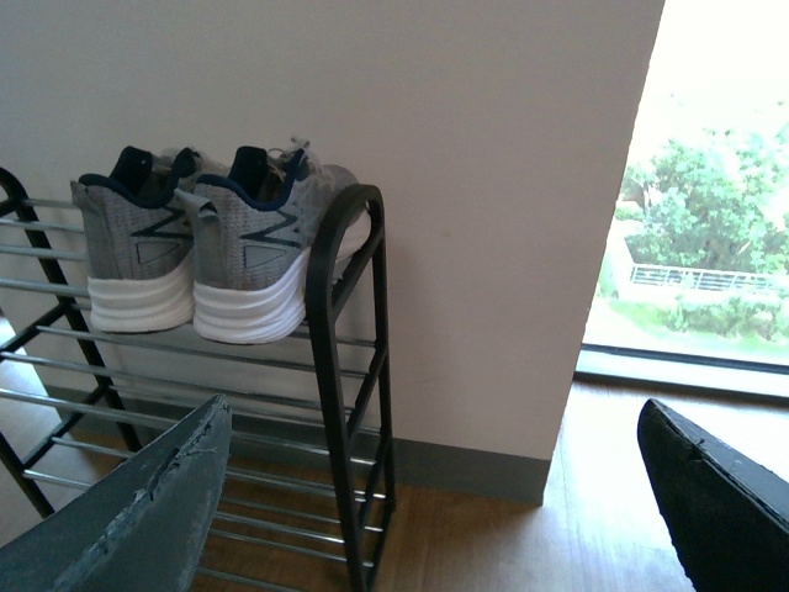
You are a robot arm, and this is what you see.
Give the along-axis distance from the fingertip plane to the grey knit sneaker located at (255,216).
9.2 in
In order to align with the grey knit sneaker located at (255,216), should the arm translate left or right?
Left
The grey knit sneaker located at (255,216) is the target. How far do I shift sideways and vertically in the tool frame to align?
Left 4.0 in, down 1.8 in
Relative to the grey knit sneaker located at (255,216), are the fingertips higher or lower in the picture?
Lower
